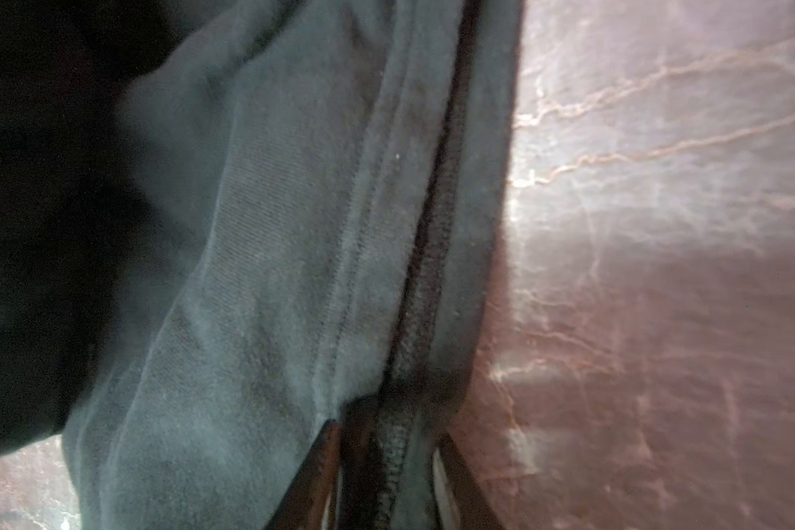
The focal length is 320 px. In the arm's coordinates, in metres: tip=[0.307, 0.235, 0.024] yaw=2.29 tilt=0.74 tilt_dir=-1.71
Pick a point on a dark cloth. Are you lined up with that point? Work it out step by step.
Dark cloth: pixel (186, 145)
Going straight down, the gripper lands at: (373, 440)
Offset right in the picture ≈ -0.068 m
Offset up in the picture ≈ 0.090 m
Picture right, in the arm's axes = (cos(yaw), sin(yaw)) = (cos(2.29), sin(2.29)) = (-0.659, 0.752)
Picture up, in the arm's axes = (-sin(yaw), cos(yaw)) = (-0.752, -0.659)
Move = offset right · picture right + offset up · picture up = -0.068 · (-0.659, 0.752) + 0.090 · (-0.752, -0.659) = (-0.023, -0.110) m
New position = tip + move = (0.307, 0.235) + (-0.023, -0.110) = (0.284, 0.125) m
Length of the move = √((-0.023)² + (-0.110)²) = 0.112 m
Lined up (within 0.02 m)? 0.112 ≥ 0.02, so no
